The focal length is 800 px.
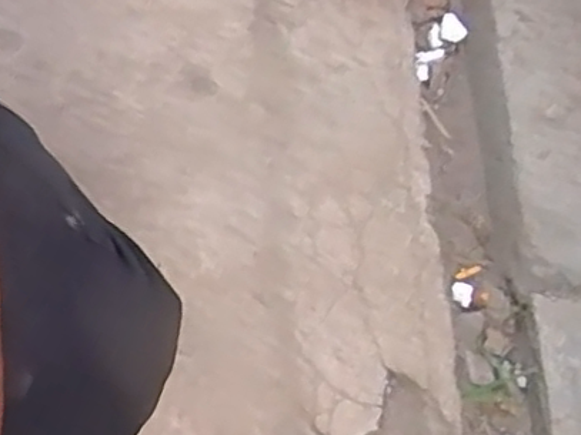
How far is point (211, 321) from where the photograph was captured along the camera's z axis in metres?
0.728

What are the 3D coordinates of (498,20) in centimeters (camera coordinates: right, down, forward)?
(20.5, -20.1, 86.9)

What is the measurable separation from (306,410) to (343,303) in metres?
0.102

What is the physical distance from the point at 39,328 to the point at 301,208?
0.406m

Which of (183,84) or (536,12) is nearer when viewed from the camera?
(183,84)

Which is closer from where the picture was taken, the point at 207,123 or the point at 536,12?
the point at 207,123

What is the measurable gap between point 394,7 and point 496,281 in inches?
11.40

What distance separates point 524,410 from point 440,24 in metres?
0.402

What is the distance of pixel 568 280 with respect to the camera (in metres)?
0.802

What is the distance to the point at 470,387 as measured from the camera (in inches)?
31.20

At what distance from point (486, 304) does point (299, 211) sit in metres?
0.204

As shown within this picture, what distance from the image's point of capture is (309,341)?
28.93 inches

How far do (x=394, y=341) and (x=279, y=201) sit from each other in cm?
16.3

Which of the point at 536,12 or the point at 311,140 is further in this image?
the point at 536,12

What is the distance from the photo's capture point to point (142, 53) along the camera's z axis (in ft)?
2.556

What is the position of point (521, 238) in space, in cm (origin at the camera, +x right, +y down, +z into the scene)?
(21.4, 2.0, 81.8)

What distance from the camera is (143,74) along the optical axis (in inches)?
30.49

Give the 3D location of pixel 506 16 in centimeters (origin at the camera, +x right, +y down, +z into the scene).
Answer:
(21.0, -20.3, 86.3)

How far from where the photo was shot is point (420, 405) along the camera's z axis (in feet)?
2.454

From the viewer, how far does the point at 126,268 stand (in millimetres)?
446

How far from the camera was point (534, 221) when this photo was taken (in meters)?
0.820
